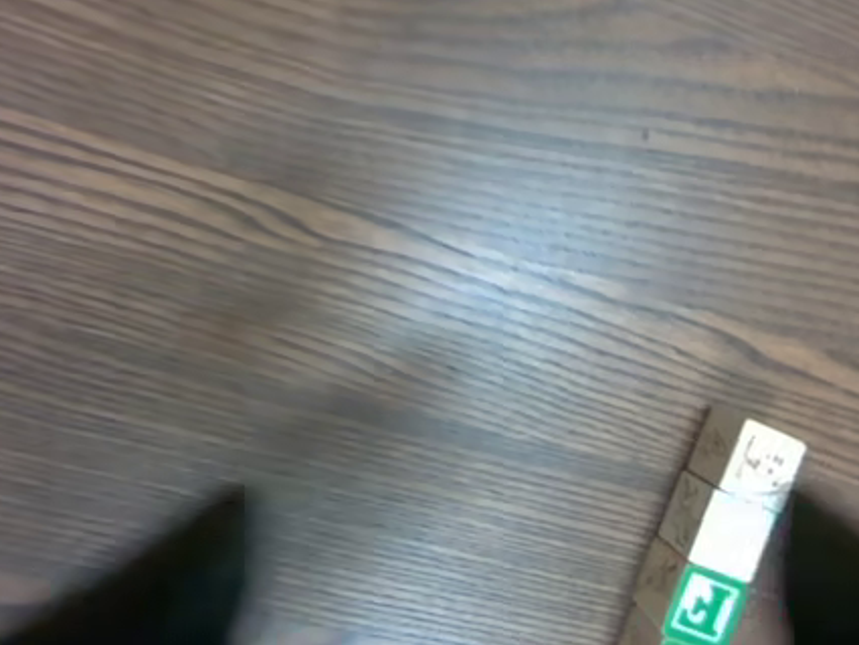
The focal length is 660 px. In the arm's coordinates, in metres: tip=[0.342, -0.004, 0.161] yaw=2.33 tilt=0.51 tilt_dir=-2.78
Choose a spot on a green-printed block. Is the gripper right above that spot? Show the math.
Green-printed block: pixel (702, 617)
Going straight down, the gripper lands at: (411, 374)
Error right in the image: about 0.112 m
Error up in the image: about -0.094 m
Image right, in the arm's axes = (cos(yaw), sin(yaw)) = (cos(2.33), sin(2.33)) = (-0.688, 0.725)
Image up, in the arm's axes = (-sin(yaw), cos(yaw)) = (-0.725, -0.688)
Move = error right * image right + error up * image up = 0.112 * (-0.688, 0.725) + (-0.094) * (-0.725, -0.688) = (-0.009, 0.146) m
New position = tip + move = (0.342, -0.004) + (-0.009, 0.146) = (0.333, 0.142) m
Length of the move = sqrt((-0.009)^2 + 0.146^2) = 0.146 m
Lined up (within 0.02 m)? 0.146 >= 0.02, so no
